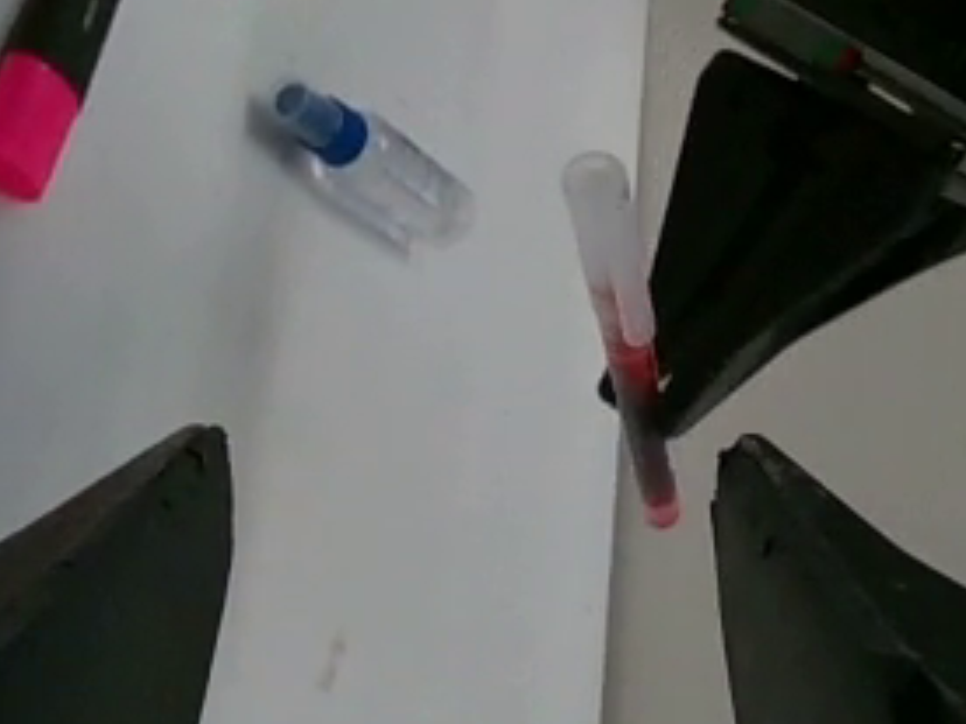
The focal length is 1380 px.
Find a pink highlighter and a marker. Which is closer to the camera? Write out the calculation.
Pink highlighter: pixel (36, 92), depth ≈ 36.6 cm
Marker: pixel (596, 180), depth ≈ 24.4 cm
Depths: 24.4 < 36.6
Closer to the camera: marker
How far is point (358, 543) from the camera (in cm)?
54.1
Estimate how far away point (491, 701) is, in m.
0.643
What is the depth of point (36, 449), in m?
0.378
